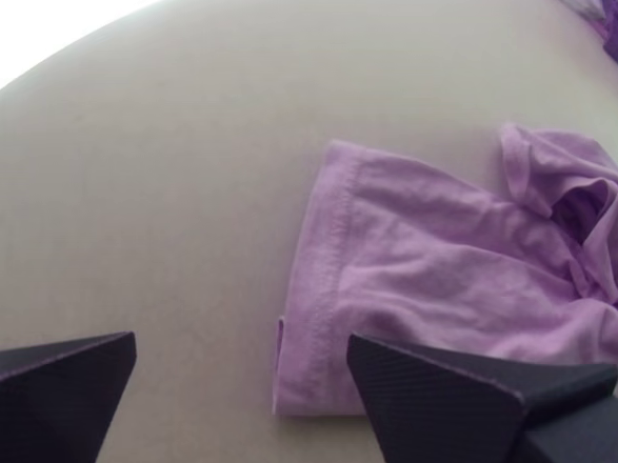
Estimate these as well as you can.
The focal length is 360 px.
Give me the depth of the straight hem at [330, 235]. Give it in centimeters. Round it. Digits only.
20
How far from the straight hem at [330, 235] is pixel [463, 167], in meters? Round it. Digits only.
0.12
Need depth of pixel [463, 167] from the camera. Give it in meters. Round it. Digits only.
0.24
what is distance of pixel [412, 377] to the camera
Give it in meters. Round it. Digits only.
0.08
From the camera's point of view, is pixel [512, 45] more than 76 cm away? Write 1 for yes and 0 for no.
0
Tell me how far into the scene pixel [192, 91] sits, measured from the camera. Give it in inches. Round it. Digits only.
10
